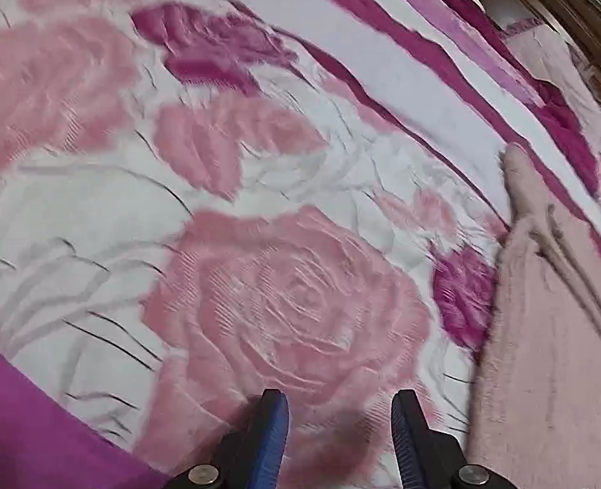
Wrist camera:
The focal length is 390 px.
How far are point (x=79, y=456) and point (x=208, y=221) from each other (cm)?
9 centimetres.
am i right that point (x=544, y=197) is further from camera than point (x=184, y=299)
(Y/N)
Y.
How far is point (x=87, y=180) from where the picture was taken (cm)?
12 centimetres.
Tell me how far into the scene point (x=61, y=49) sits, measured from the camera. Give it in cm.
15 centimetres.
How far is point (x=91, y=235) from point (x=61, y=49) (cm)?
12 centimetres.
depth of point (x=79, y=456)
Give it in cm.
8 centimetres.
Tell me how far into the scene point (x=91, y=235) sits, measured from the camera. Give it in cm.
11 centimetres.
